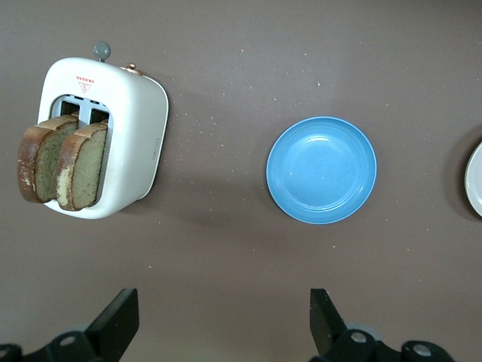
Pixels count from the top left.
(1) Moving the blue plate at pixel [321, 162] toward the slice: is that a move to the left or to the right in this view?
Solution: left
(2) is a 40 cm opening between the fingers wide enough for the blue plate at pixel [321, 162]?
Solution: yes
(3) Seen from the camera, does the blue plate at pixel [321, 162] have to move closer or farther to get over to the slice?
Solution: closer
